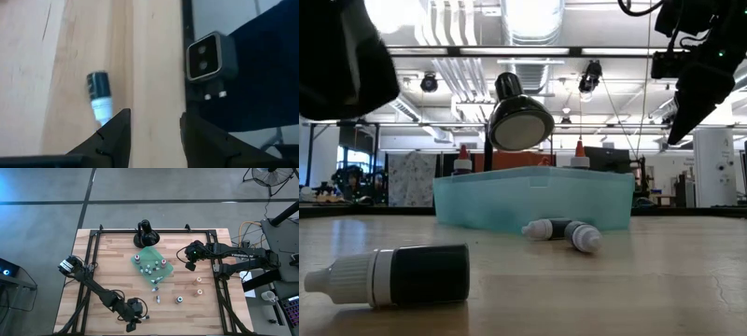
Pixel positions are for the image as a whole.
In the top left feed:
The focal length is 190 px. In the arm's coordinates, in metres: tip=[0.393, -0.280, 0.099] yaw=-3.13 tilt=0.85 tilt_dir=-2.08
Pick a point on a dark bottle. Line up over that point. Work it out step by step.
Dark bottle: at (98, 92)
Where the gripper would land: (111, 131)
Gap right in the image ≈ -0.019 m
Gap up in the image ≈ 0.029 m
Image right, in the arm's axes = (cos(yaw), sin(yaw)) = (cos(-3.13), sin(-3.13)) = (-1.000, -0.012)
Image up, in the arm's axes = (-sin(yaw), cos(yaw)) = (0.012, -1.000)
Move = gap right × image right + gap up × image up = -0.019 × (-1.000, -0.012) + 0.029 × (0.012, -1.000) = (0.019, -0.029) m
New position = tip + move = (0.393, -0.280) + (0.019, -0.029) = (0.412, -0.309) m
Length of the move = √(0.019² + (-0.029)²) = 0.035 m
Lined up before moving (within 0.02 m)? 0.035 ≥ 0.02, so no
